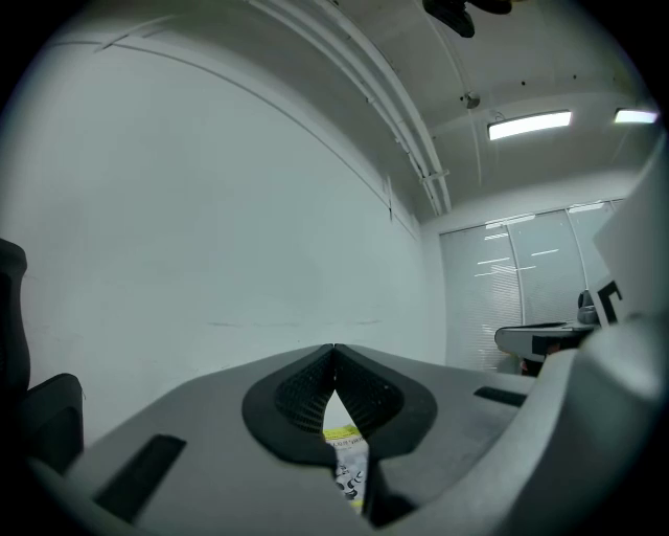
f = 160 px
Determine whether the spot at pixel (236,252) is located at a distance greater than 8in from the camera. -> Yes
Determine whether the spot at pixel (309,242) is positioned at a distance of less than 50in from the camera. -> Yes
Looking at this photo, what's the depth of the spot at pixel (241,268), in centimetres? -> 48.2cm
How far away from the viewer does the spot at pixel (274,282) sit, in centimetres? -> 56.1cm
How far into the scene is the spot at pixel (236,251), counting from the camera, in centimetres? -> 47.5cm
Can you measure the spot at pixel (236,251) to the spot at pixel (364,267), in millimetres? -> 750mm
